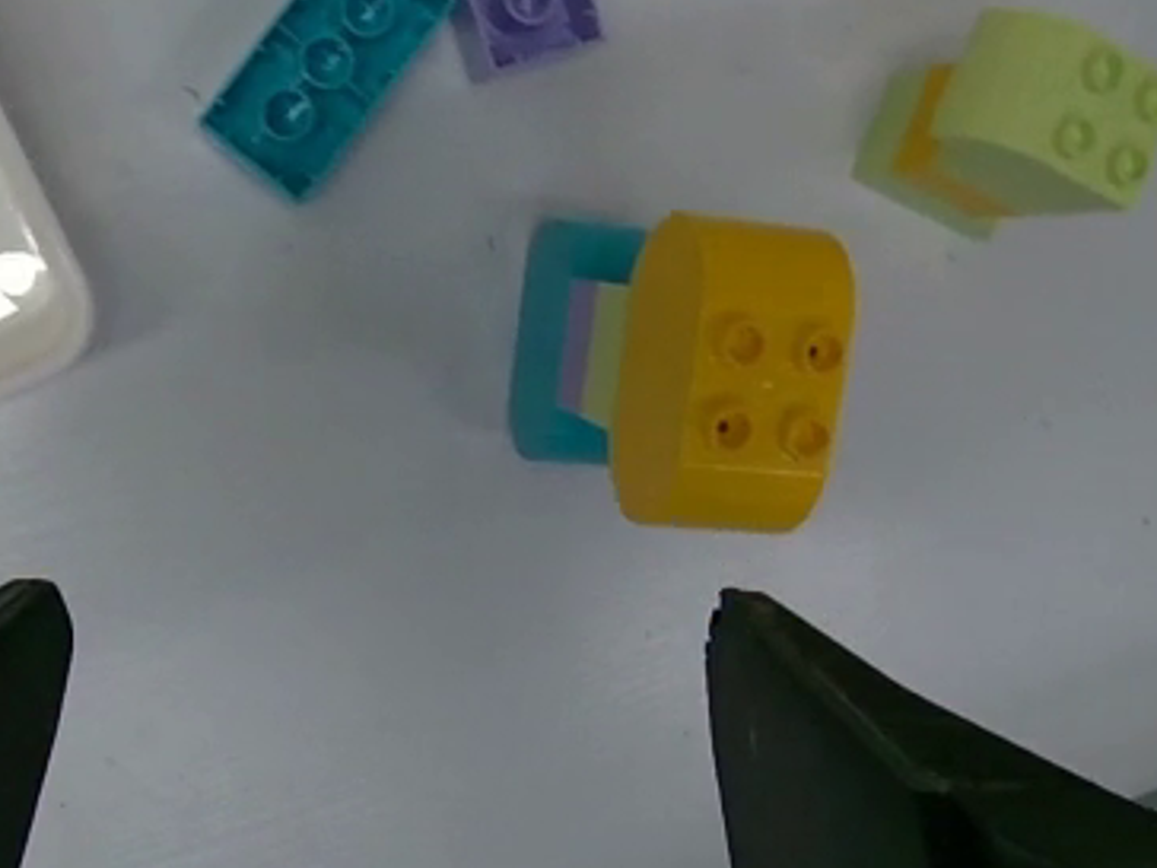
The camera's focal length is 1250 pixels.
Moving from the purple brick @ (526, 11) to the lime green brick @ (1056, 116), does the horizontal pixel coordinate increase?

yes

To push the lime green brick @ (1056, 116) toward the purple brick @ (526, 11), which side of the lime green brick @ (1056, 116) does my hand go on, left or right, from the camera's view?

right

